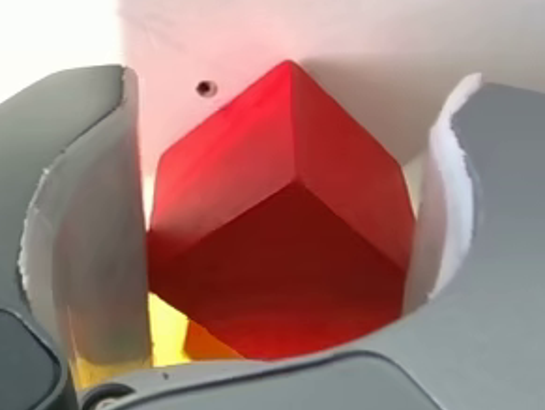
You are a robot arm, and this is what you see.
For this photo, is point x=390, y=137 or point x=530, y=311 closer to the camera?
point x=530, y=311
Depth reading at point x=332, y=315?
approximately 5.5 in
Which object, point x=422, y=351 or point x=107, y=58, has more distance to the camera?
point x=107, y=58
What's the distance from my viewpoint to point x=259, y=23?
approximately 5.9 in
